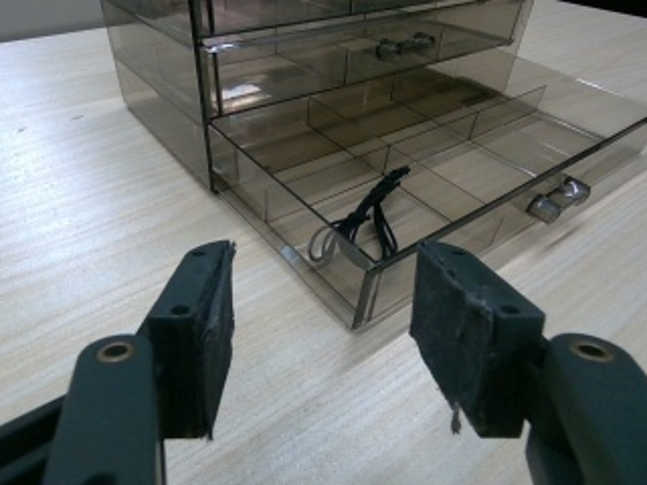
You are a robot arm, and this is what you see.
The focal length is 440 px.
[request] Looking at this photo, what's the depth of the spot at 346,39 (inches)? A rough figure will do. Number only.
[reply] 9
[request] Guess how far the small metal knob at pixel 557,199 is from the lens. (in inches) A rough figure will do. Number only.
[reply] 8
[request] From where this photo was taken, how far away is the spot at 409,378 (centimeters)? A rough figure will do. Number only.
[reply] 14
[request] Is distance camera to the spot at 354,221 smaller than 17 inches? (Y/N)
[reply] Y
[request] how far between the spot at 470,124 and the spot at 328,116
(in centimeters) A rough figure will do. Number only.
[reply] 10
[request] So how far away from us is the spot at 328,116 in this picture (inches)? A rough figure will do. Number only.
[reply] 10
